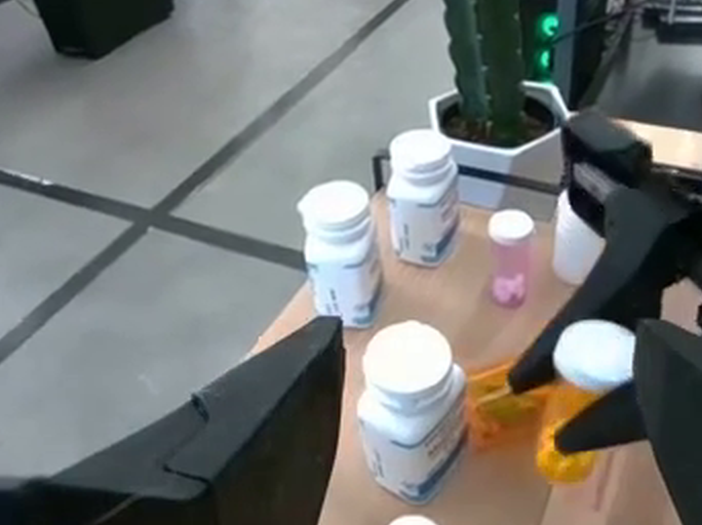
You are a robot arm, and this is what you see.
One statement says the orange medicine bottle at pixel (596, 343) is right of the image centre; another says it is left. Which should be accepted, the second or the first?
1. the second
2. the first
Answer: 2.
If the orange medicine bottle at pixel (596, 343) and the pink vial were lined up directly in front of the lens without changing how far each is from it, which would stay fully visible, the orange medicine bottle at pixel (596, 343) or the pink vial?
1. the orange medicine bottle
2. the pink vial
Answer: 1.
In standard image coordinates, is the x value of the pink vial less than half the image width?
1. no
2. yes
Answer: 1.
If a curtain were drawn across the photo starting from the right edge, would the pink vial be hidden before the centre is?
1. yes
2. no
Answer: 1.
